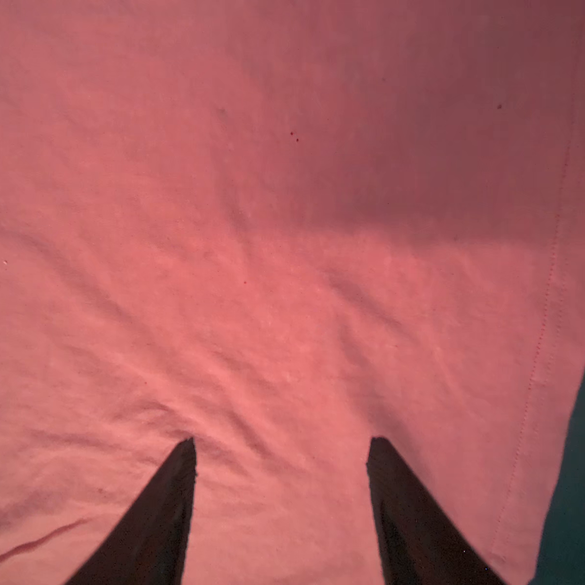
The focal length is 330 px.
The sideways correction needed to align the end effector with the pink cloth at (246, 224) is 0.011 metres left.
The forward offset of the pink cloth from the gripper's fingertips along the tool axis is 0.092 metres.
